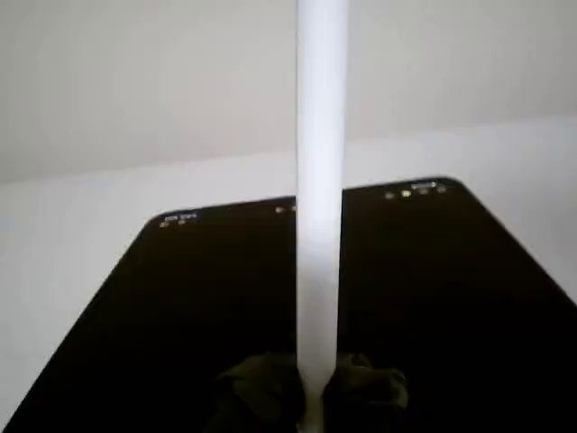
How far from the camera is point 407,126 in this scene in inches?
12.41

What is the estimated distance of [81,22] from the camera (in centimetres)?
29.3

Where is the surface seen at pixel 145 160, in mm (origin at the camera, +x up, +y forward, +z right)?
(87, 356, -134)

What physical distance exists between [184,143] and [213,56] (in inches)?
3.58

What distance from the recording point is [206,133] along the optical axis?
334 millimetres

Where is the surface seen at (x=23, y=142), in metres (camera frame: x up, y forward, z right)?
(0.109, 0.360, -0.275)

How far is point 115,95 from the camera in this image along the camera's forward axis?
32.4 cm

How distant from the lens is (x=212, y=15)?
282mm

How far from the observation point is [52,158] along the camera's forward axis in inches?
14.50

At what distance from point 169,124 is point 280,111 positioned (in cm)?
12.0

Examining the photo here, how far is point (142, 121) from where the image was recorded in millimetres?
335

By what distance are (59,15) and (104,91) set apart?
2.90 inches

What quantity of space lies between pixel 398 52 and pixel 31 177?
0.430 m

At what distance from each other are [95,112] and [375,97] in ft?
0.953

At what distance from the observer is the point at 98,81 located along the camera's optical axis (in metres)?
0.319

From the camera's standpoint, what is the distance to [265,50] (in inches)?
11.43

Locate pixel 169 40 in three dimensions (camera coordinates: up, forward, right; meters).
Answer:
(0.185, 0.295, -0.088)

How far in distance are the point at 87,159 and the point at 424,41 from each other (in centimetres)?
36.7
